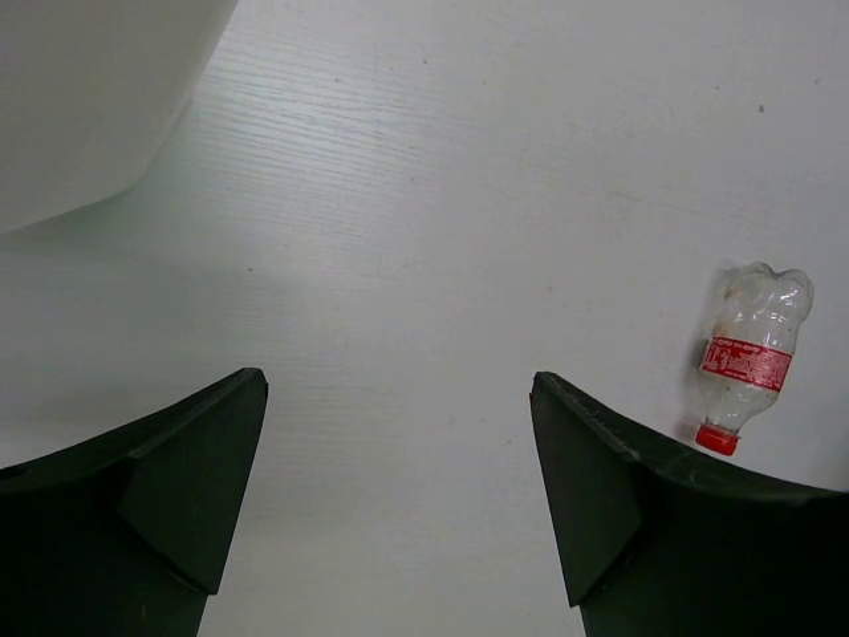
- If I'm looking through this camera, how far away is the red-labelled bottle at (x=750, y=351)?
A: 0.65 metres
B: 0.41 metres
- B
- Could you tell me how far to the left or right the red-labelled bottle at (x=750, y=351) is from the fingers?
A: right 0.27 metres
B: left 0.27 metres
- A
